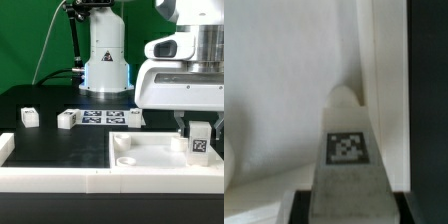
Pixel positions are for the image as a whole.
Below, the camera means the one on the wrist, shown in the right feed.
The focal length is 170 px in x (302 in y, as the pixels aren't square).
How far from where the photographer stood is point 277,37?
132 mm

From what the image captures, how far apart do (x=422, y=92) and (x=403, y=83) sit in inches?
1.61

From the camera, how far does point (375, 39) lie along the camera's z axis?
0.109m

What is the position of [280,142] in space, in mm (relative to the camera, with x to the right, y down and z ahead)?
(-49, 15, 149)

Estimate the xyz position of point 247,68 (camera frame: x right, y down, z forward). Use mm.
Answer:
(-71, -20, 136)

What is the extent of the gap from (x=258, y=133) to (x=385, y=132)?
10.6 centimetres

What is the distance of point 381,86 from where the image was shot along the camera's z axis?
0.115 m

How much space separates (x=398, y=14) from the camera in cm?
10.6

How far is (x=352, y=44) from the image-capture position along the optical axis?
5.28 inches

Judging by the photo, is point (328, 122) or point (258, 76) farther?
point (258, 76)

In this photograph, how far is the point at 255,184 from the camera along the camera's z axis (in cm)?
15.2

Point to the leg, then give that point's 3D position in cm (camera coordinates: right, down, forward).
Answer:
(346,177), at (0.4, 1.5, 6.7)

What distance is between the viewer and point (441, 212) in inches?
6.63

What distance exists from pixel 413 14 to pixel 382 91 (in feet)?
0.158

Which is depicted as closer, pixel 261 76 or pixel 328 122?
pixel 328 122

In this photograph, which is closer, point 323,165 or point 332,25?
point 323,165

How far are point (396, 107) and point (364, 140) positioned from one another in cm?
4.6

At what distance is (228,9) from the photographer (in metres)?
0.128
